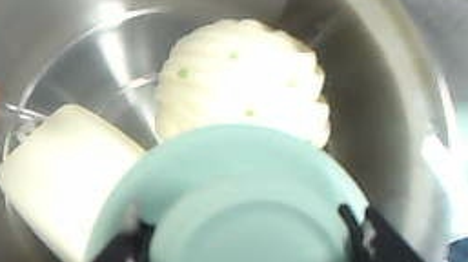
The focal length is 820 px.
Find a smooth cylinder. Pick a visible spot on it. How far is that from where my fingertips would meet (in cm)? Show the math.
Where the fingertips would meet: pixel (258, 243), depth ≈ 12.3 cm
Smooth cylinder: pixel (66, 173), depth ≈ 23.8 cm
Ahead = object depth - fingertip depth = 23.8 - 12.3 = 11.5 cm
Right of the fingertips ≈ -5.5 cm
Down from the fingertips ≈ 0.8 cm
Straight-line distance = √(ahead² + right² + down²) = √(11.5² + (-5.5)² + 0.8²) = 12.8 cm
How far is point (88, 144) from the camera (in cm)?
24.2
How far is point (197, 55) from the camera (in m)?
0.241
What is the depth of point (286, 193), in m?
0.110
